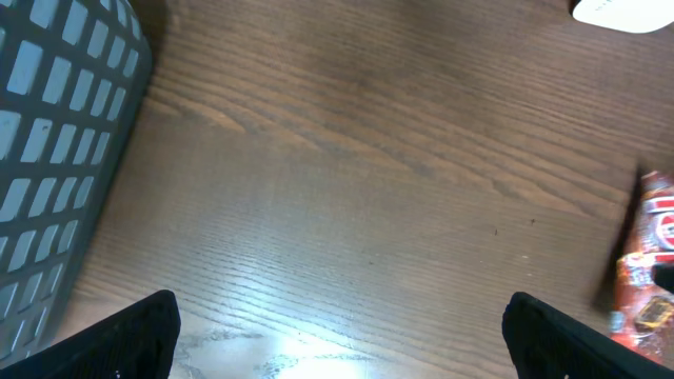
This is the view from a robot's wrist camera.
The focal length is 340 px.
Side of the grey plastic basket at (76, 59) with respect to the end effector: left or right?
left
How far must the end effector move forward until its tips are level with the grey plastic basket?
~14.6 centimeters
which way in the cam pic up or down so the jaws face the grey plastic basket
up
